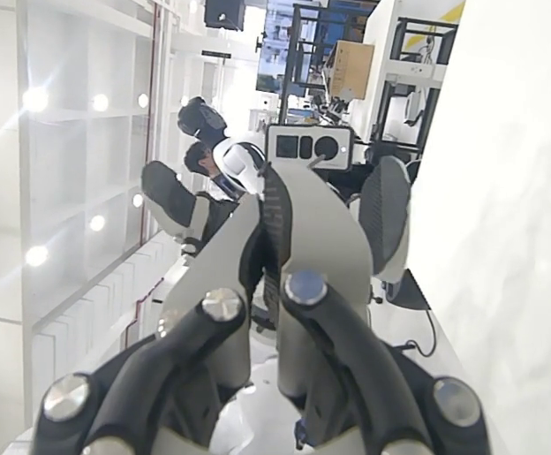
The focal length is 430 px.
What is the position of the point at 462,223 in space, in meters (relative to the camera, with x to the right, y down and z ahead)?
(0.205, -0.007, 0.431)

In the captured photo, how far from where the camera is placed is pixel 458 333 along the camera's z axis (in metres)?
0.403

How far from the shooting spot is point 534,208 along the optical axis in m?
0.303

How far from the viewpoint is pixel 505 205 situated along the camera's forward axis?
0.345 meters

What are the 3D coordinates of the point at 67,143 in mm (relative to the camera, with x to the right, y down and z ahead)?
(-2345, -988, 4452)

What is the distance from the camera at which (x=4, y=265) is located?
3.863m

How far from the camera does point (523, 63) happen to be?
0.344 m

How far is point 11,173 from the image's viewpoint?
3.651 m

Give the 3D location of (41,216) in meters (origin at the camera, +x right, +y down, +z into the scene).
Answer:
(-2.608, -0.157, 4.433)

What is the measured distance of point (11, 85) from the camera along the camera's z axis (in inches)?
136.30

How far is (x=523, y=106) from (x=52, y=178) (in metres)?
4.962

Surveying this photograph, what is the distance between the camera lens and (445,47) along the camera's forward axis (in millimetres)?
2044

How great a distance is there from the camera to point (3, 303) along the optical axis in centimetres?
395.7
